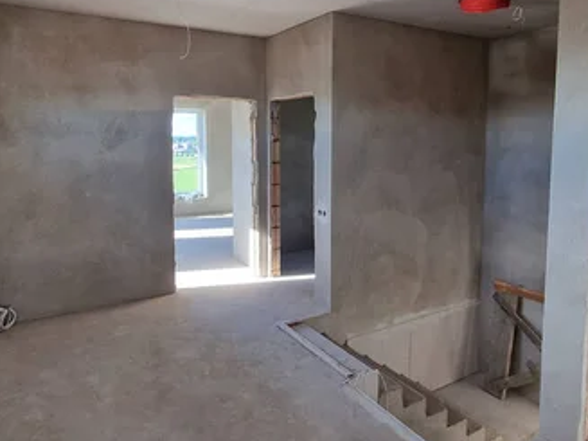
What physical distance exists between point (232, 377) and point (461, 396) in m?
3.28

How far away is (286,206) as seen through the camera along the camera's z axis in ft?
21.7

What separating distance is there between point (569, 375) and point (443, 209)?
2611mm

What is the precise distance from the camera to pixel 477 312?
5.27 meters

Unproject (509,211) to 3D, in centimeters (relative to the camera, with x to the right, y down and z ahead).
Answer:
(235, -12, 488)

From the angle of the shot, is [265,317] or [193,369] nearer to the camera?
[193,369]

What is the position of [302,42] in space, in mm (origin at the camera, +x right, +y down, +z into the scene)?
(87, -1655, 4031)

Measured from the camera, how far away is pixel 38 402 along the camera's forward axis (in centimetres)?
279

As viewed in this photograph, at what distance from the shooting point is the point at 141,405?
276 cm

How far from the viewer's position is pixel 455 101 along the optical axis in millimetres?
4587

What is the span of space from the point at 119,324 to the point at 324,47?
9.44ft

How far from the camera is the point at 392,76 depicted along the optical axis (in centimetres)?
407

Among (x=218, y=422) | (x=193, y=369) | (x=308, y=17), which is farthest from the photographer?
(x=308, y=17)

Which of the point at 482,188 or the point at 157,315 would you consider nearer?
the point at 157,315

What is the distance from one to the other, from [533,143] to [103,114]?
165 inches

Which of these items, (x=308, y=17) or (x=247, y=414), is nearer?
(x=247, y=414)

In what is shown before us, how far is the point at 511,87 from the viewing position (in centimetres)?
462

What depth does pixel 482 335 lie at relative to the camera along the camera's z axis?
210 inches

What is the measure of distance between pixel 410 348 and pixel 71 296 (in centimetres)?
327

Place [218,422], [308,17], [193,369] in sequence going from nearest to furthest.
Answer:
[218,422], [193,369], [308,17]

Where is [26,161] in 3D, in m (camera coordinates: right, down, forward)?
(-2.17, -0.50, 3.68)

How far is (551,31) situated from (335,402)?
4002 mm

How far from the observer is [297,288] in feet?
15.6
